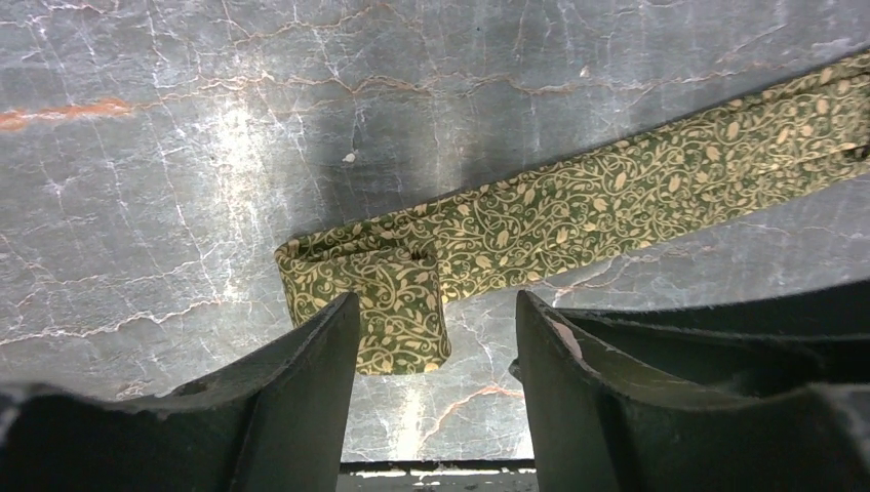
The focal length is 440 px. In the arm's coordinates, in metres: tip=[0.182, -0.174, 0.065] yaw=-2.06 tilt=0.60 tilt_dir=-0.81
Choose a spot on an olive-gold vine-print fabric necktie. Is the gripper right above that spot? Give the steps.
Olive-gold vine-print fabric necktie: at (768, 148)
Going straight down, the gripper lands at: (432, 296)
Error right in the picture ~ 0.169 m
Error up in the picture ~ 0.044 m
Picture right, in the arm's axes = (cos(yaw), sin(yaw)) = (cos(-2.06), sin(-2.06)) = (-0.470, -0.883)
Picture up, in the arm's axes = (-sin(yaw), cos(yaw)) = (0.883, -0.470)
Move = error right * picture right + error up * picture up = 0.169 * (-0.470, -0.883) + 0.044 * (0.883, -0.470) = (-0.041, -0.170) m
Target = tip + move = (0.182, -0.174) + (-0.041, -0.170) = (0.141, -0.344) m
Distance to move = sqrt((-0.041)**2 + (-0.170)**2) = 0.175 m
Lined up (within 0.02 m)? 0.175 >= 0.02, so no
